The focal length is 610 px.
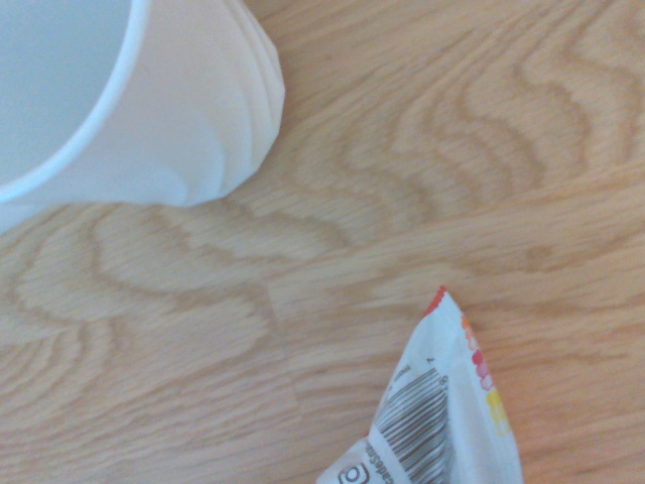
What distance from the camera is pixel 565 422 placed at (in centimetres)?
16.8

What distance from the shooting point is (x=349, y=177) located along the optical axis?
0.187 metres

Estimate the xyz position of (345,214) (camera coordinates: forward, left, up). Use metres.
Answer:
(0.187, -0.006, 0.007)

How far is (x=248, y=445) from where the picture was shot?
7.65 inches

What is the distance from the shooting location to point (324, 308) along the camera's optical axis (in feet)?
0.617

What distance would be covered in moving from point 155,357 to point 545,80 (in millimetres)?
149

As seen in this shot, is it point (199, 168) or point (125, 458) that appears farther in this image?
point (125, 458)

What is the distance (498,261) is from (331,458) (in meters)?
0.077

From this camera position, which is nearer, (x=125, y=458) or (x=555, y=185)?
(x=555, y=185)

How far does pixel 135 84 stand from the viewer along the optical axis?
4.44 inches

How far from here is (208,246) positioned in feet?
0.657

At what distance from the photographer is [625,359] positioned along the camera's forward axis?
16.4 cm

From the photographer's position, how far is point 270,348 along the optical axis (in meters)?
0.193

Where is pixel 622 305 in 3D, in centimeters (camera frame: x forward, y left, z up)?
(16.4, -7.9, -1.8)

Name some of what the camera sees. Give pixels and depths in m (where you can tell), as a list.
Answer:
- cup [152, 100]: 0.120 m
- chip bag [443, 424]

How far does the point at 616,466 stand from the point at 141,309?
15.0 centimetres

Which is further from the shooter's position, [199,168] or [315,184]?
[315,184]
